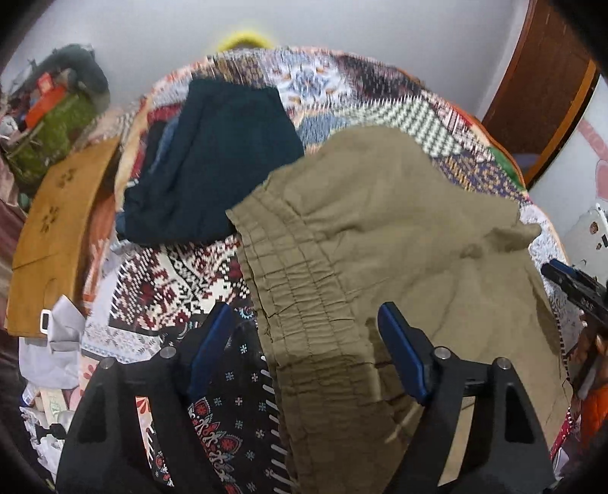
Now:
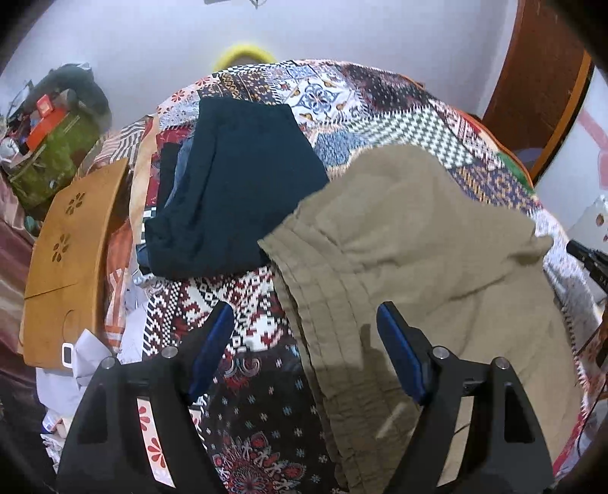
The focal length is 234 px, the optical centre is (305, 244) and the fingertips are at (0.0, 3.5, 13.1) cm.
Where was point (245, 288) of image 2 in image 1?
[210, 256]
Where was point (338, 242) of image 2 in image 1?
[301, 213]
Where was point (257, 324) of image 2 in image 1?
[213, 288]
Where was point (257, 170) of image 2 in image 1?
[237, 146]
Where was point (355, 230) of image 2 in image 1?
[321, 201]
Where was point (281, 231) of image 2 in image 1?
[249, 201]
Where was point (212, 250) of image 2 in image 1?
[185, 219]
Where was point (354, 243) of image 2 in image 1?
[318, 213]
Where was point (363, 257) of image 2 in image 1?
[323, 225]
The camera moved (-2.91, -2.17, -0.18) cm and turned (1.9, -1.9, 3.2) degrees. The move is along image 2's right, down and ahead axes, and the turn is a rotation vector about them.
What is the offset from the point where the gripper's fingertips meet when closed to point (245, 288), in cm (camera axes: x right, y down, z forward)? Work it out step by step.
Same point in image 1: (210, 256)
Lens distortion: too large to triangulate
Depth by eye ≈ 26.0 cm
Right of the camera ≈ -6.9 cm
Down from the camera ≈ 5.1 cm
From the fingertips = (right, down, depth) − fingertips = (-6.9, 5.1, 26.0) − (0.0, 3.5, 13.1) = (-6.9, 1.6, 12.9) cm
Between the fingers? no
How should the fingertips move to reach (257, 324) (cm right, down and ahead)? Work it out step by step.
Same point in image 1: (213, 288)
Lens distortion: too large to triangulate
Depth by eye ≈ 20.0 cm
Right of the camera ≈ -4.3 cm
Down from the camera ≈ 7.2 cm
From the fingertips = (right, down, depth) − fingertips = (-4.3, 7.2, 20.0) − (0.0, 3.5, 13.1) = (-4.3, 3.7, 6.9) cm
Between the fingers? no
